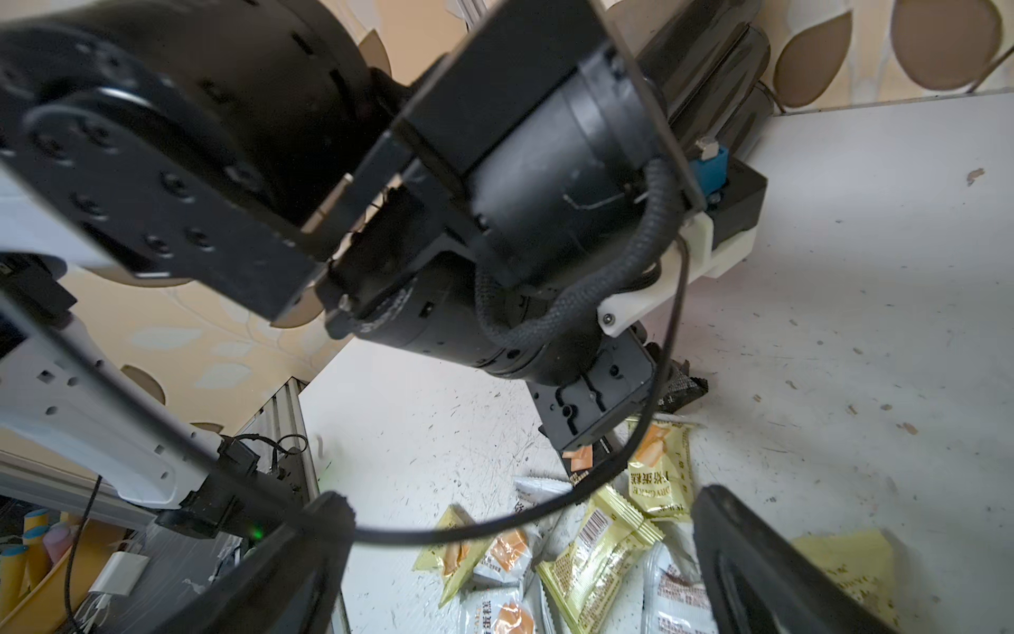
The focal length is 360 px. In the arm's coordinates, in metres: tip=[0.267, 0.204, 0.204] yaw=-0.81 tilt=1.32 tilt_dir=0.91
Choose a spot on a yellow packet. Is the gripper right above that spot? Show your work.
Yellow packet: pixel (582, 577)
Where the gripper would land: (676, 630)
Gap right in the picture ≈ -0.046 m
Gap up in the picture ≈ 0.024 m
Picture right, in the arm's axes = (cos(yaw), sin(yaw)) = (cos(-0.81), sin(-0.81)) = (0.689, -0.724)
Picture up, in the arm's axes = (-sin(yaw), cos(yaw)) = (0.724, 0.689)
Move = gap right * picture right + gap up * picture up = -0.046 * (0.689, -0.724) + 0.024 * (0.724, 0.689) = (-0.014, 0.050) m
Target = tip + move = (0.267, 0.204) + (-0.014, 0.050) = (0.253, 0.254) m
Length of the move = sqrt((-0.014)^2 + 0.050^2) = 0.052 m
Lined up (within 0.02 m)? 0.052 >= 0.02, so no
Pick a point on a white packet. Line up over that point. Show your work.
White packet: pixel (677, 606)
Where the gripper would land: (676, 630)
Gap right in the picture ≈ 0.007 m
Gap up in the picture ≈ 0.007 m
Picture right, in the arm's axes = (cos(yaw), sin(yaw)) = (cos(-0.81), sin(-0.81)) = (0.689, -0.724)
Picture up, in the arm's axes = (-sin(yaw), cos(yaw)) = (0.724, 0.689)
Move = gap right * picture right + gap up * picture up = 0.007 * (0.689, -0.724) + 0.007 * (0.724, 0.689) = (0.010, 0.000) m
Target = tip + move = (0.267, 0.204) + (0.010, 0.000) = (0.277, 0.204) m
Length of the move = sqrt(0.010^2 + 0.000^2) = 0.010 m
Lined up before moving (within 0.02 m)? 0.010 < 0.02, so yes
